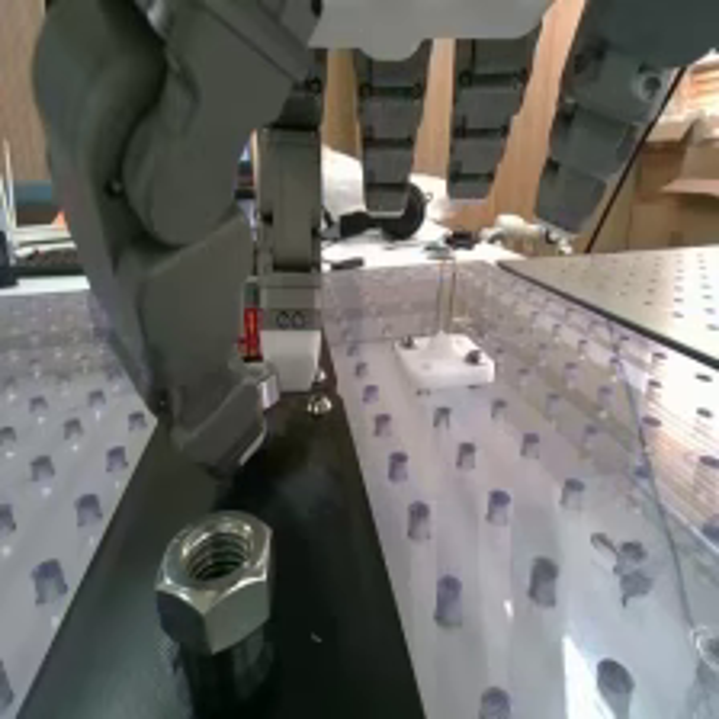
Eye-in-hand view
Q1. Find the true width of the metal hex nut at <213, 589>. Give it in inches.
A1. roughly 0.7 in

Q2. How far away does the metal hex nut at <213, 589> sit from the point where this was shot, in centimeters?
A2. roughly 7.1 cm

